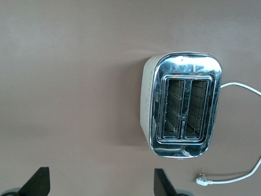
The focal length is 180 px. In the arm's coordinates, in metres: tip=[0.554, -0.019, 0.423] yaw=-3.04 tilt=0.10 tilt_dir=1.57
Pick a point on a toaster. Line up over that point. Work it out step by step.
Toaster: pixel (181, 111)
Going straight down, the gripper lands at: (111, 97)
Gap right in the picture ≈ 0.163 m
Gap up in the picture ≈ -0.008 m
Picture right, in the arm's axes = (cos(yaw), sin(yaw)) = (cos(-3.04), sin(-3.04)) = (-0.995, -0.101)
Picture up, in the arm's axes = (-sin(yaw), cos(yaw)) = (0.101, -0.995)
Move = gap right × picture right + gap up × picture up = 0.163 × (-0.995, -0.101) + (-0.008) × (0.101, -0.995) = (-0.163, -0.009) m
New position = tip + move = (0.554, -0.019) + (-0.163, -0.009) = (0.391, -0.028) m
Length of the move = √((-0.163)² + (-0.009)²) = 0.163 m
Lined up before the move (within 0.02 m)? 0.163 ≥ 0.02, so no
